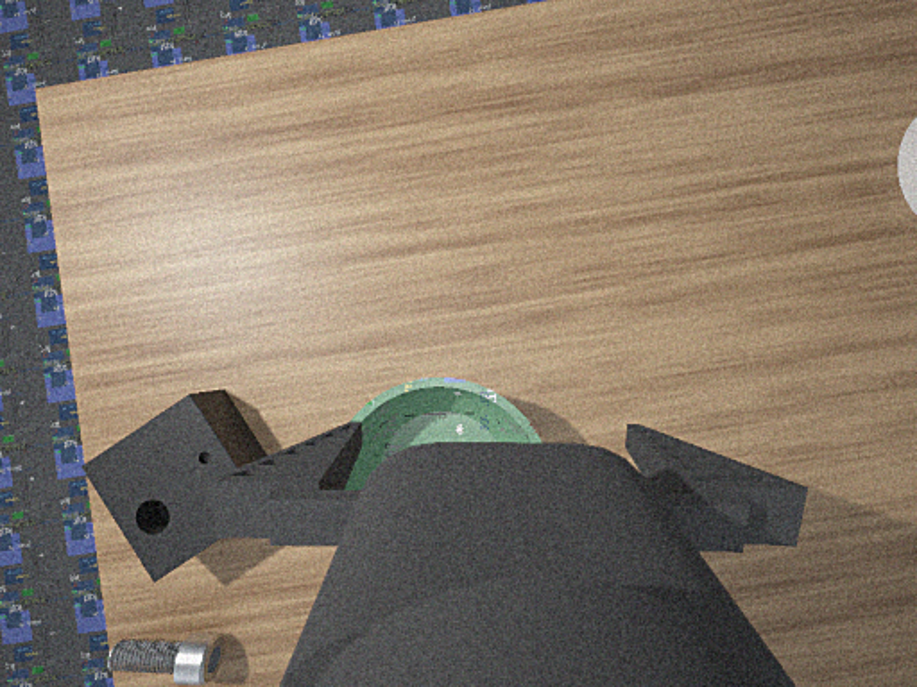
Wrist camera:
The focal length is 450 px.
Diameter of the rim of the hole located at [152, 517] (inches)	0.7 inches
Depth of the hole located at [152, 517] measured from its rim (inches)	0.7 inches
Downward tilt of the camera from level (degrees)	88 degrees
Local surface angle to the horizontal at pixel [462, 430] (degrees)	0 degrees
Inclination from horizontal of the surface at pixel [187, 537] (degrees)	0 degrees
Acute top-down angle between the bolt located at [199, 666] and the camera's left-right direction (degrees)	2 degrees
